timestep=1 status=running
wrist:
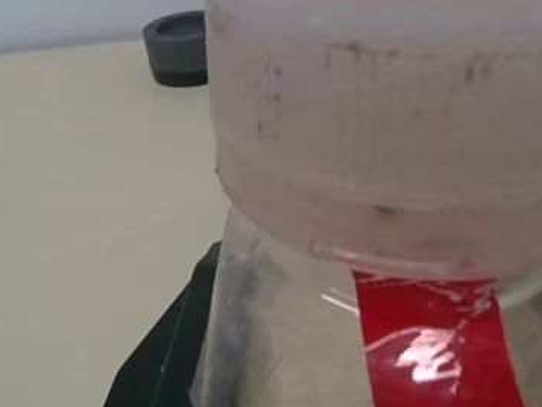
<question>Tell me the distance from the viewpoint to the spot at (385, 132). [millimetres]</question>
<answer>Approximately 83 millimeters.</answer>
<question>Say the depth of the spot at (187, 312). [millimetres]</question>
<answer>Approximately 75 millimeters.</answer>
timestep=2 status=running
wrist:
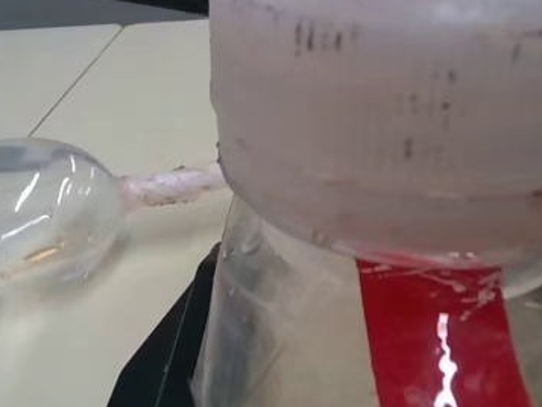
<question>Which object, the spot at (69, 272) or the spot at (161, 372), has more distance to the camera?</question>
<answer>The spot at (69, 272).</answer>
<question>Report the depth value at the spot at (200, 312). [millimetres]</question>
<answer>Approximately 71 millimeters.</answer>
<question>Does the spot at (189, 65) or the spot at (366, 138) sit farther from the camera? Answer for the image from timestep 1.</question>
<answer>The spot at (189, 65).</answer>
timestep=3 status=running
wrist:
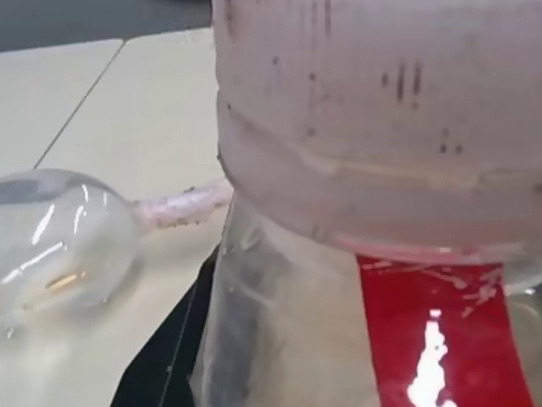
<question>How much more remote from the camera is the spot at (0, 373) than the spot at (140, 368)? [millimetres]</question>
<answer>Approximately 201 millimeters.</answer>
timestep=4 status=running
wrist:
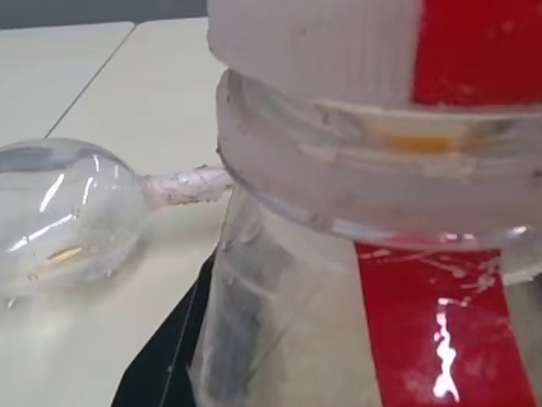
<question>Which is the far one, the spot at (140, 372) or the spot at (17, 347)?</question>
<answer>The spot at (17, 347).</answer>
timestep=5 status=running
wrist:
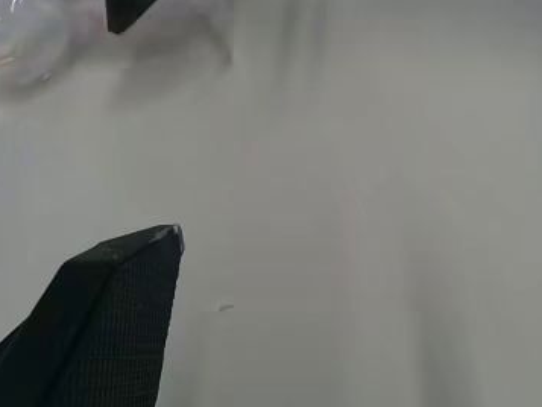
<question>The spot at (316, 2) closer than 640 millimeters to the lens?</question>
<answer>Yes.</answer>
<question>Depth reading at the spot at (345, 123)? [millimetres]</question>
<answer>Approximately 293 millimeters.</answer>
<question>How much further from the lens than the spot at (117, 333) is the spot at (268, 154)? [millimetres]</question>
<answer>Approximately 203 millimeters.</answer>
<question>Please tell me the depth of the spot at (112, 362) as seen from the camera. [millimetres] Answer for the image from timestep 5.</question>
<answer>Approximately 75 millimeters.</answer>
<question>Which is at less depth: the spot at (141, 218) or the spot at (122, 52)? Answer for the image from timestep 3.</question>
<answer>The spot at (141, 218).</answer>
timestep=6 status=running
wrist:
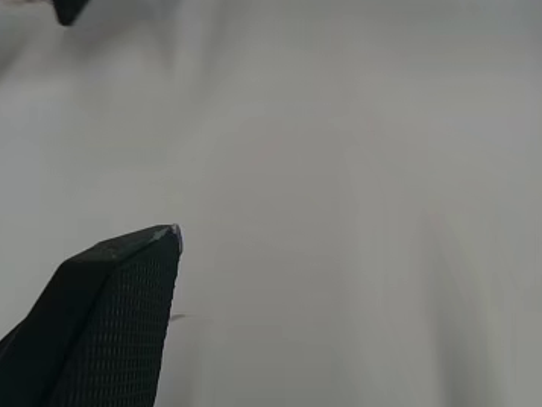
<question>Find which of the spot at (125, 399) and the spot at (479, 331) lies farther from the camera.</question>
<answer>The spot at (479, 331).</answer>
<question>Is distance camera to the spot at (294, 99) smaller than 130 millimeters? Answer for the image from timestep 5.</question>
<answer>No.</answer>
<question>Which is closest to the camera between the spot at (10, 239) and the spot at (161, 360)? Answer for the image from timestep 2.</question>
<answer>The spot at (161, 360).</answer>
